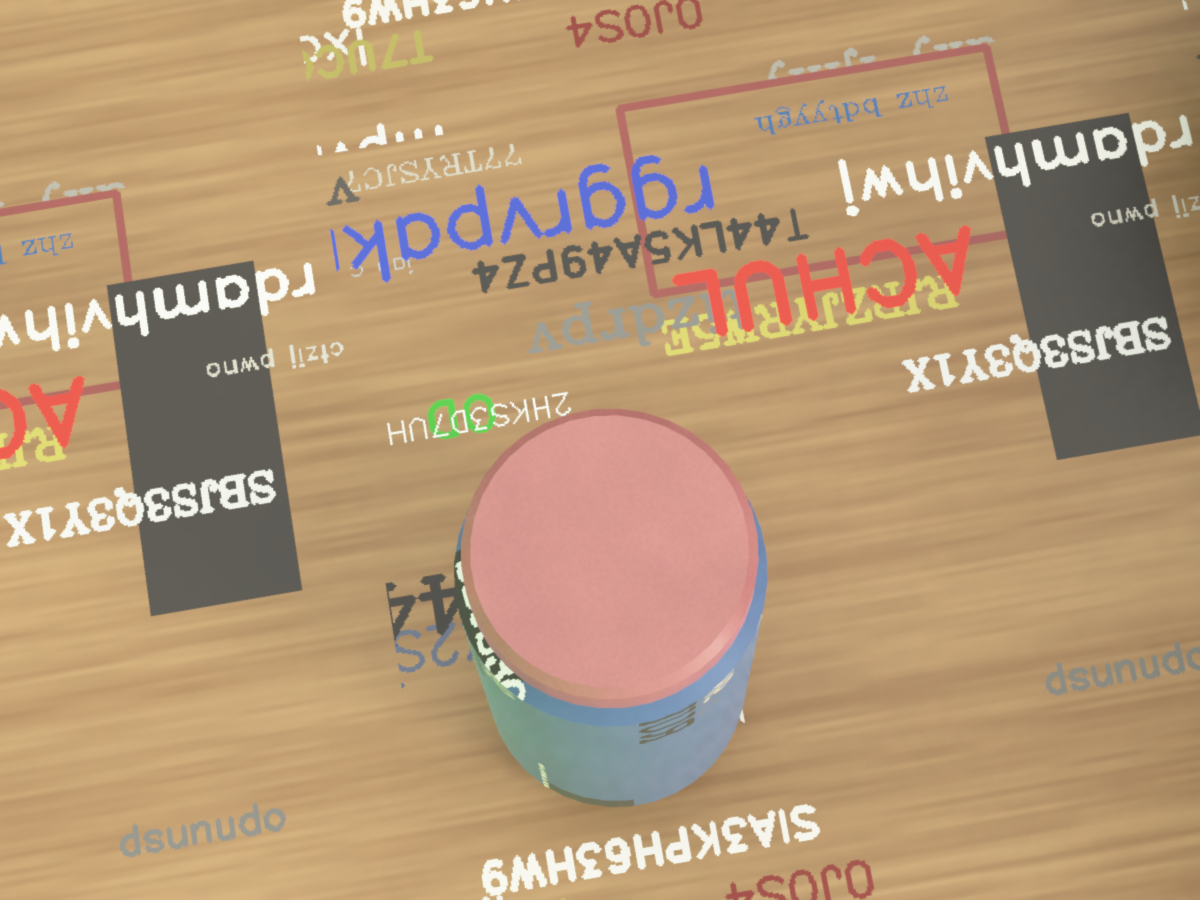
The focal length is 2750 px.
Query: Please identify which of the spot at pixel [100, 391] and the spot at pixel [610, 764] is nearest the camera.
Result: the spot at pixel [610, 764]
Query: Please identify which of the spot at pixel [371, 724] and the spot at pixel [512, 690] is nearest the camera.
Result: the spot at pixel [512, 690]
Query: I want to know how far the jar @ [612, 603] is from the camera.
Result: 55.0 cm
